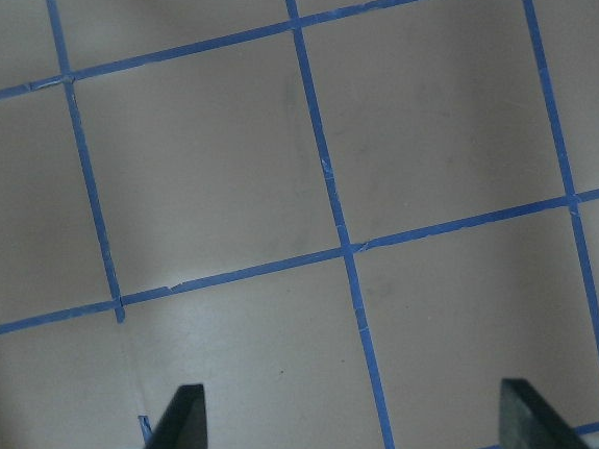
Depth reading at the spot at pixel [205, 41]?
The depth at the spot at pixel [205, 41] is 499 millimetres.
Find out if the spot at pixel [198, 200] is farther than 200 millimetres from the camera
Yes.
What is the distance between the camera and the spot at pixel [481, 198]?
In this image, the depth of the spot at pixel [481, 198] is roughly 495 millimetres.
Let me know the depth of the spot at pixel [10, 338].
The z-distance from the camera to the spot at pixel [10, 338] is 519 millimetres.
Find the distance between the spot at pixel [481, 198] and the spot at pixel [198, 200].
As the crow flies, the spot at pixel [481, 198] to the spot at pixel [198, 200] is 293 millimetres.
What's the range from the camera to the spot at pixel [591, 178]?
The camera's distance to the spot at pixel [591, 178] comes out to 490 millimetres.
How far off is the spot at pixel [445, 409] from whoever took this picture?
The camera sees the spot at pixel [445, 409] at a depth of 506 millimetres.
